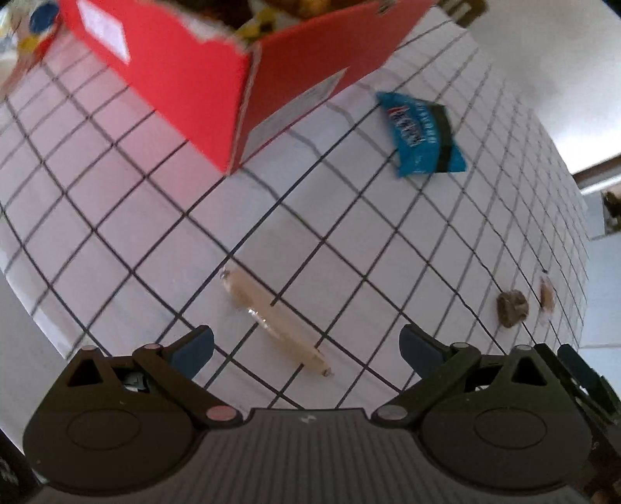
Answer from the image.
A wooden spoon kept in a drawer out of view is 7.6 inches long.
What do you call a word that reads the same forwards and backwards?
A palindrome
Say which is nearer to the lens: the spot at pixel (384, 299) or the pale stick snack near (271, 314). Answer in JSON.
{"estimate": "pale stick snack near (271, 314)"}
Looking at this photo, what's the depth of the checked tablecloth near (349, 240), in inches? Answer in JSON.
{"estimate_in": 8}
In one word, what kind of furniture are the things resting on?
Table
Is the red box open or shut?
Open
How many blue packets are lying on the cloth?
Just one
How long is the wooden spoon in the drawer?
The wooden spoon is 7.6 inches long.
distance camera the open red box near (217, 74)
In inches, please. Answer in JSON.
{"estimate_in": 4}
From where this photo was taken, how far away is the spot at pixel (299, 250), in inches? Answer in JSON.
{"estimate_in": 7}
